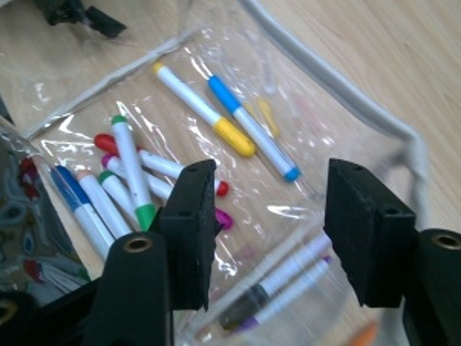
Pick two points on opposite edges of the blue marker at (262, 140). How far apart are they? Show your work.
Physical size ≈ 13.3 cm
Opposite edges: (210, 78), (295, 178)
Apparent size = √((295 - 210)² + (178 - 78)²) = 131 px
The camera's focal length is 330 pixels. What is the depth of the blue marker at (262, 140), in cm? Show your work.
Depth = focal length × physical size / apparent size = 330 × 13.3 / 131 = 33.5 cm
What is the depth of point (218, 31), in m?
0.374
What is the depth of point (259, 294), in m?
0.284
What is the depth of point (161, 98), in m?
0.341
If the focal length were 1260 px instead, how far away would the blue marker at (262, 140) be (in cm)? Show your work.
Depth = focal length × physical size / apparent size = 1260 × 13.3 / 131 = 127.9 cm
